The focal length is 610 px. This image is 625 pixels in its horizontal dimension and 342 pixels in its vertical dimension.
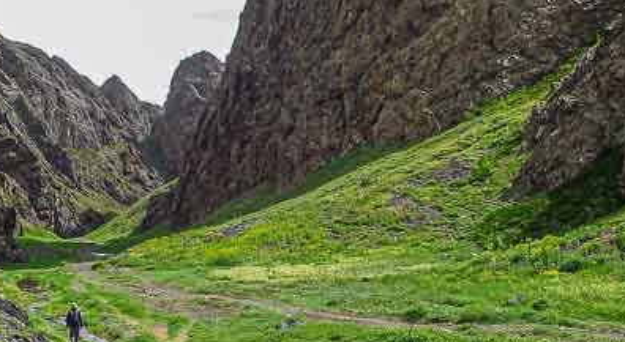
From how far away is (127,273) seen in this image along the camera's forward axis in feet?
236

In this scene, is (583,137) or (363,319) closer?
(363,319)

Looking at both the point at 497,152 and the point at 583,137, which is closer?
the point at 583,137

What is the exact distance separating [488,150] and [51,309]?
48443 mm

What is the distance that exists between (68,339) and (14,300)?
19.7 meters

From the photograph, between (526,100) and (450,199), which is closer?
(450,199)

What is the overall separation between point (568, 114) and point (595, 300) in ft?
107

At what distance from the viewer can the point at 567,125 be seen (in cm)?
5784

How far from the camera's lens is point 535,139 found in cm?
6461

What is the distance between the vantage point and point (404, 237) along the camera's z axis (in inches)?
2338

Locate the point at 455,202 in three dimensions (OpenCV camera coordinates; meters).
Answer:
(13.19, 3.27, 62.34)

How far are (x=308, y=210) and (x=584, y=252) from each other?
41.5 metres

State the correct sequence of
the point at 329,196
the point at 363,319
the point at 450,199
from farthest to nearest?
the point at 329,196 → the point at 450,199 → the point at 363,319

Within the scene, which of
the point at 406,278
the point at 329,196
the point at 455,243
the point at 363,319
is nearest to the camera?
the point at 363,319

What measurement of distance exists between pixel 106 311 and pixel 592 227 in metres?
33.9

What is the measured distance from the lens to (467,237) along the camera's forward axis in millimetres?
54170

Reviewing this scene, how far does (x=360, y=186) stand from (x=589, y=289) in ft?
157

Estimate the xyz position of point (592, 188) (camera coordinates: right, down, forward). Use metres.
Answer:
(20.13, 1.59, 50.17)

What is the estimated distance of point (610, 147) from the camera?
174ft

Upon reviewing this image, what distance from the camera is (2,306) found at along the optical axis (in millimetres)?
31980

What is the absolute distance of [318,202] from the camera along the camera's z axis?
78.0m

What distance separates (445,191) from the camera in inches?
2575

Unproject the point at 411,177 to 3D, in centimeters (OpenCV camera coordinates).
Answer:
(1039, 95, 7120)
